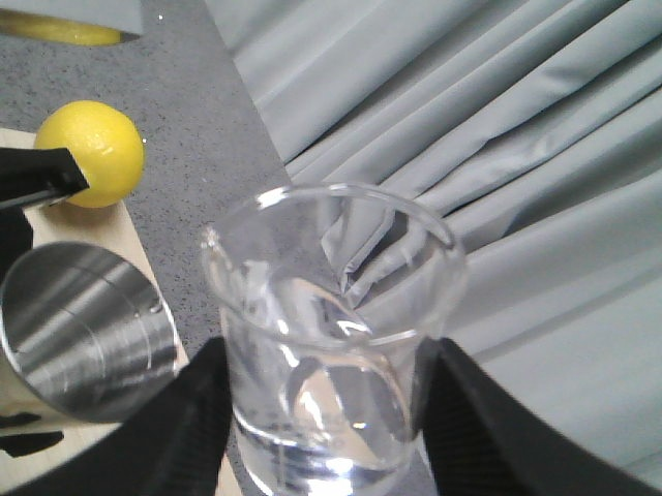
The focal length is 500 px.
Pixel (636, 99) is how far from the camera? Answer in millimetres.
Its depth is about 533 millimetres.

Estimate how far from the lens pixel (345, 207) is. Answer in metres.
Roughly 0.115 metres.

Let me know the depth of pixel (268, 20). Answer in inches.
It's 29.8 inches away.

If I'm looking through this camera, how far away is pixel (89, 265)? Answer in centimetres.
Around 14.0 centimetres.

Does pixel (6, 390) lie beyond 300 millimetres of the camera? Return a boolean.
False

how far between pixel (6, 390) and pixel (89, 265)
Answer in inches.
1.4 inches or so.

